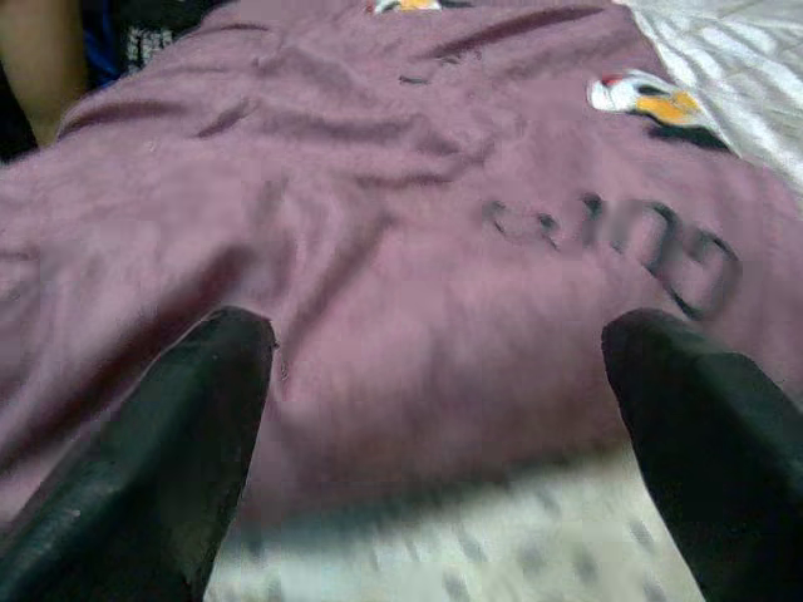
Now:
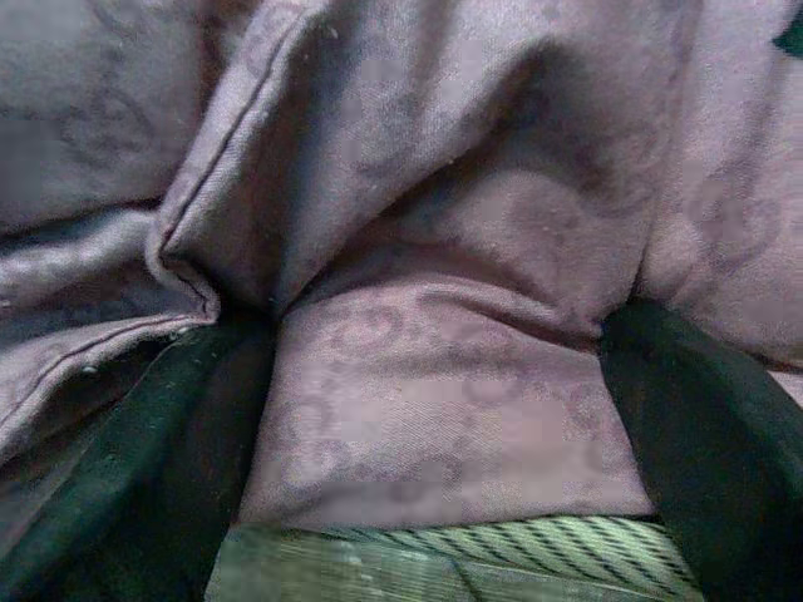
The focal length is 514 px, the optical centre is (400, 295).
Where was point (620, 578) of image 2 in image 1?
out of view
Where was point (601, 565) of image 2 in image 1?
out of view
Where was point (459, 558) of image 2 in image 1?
out of view
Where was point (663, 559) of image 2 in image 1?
out of view
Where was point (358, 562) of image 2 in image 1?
out of view
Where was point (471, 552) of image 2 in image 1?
out of view
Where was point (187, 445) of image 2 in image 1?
on the gripper
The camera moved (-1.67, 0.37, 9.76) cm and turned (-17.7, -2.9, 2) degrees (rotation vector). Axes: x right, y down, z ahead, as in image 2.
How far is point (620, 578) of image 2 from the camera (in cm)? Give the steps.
Match in image 1: out of view, so can't triangulate
Estimated depth ≈ 7.1 cm
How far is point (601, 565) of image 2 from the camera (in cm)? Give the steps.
Match in image 1: out of view, so can't triangulate
Estimated depth ≈ 7.2 cm
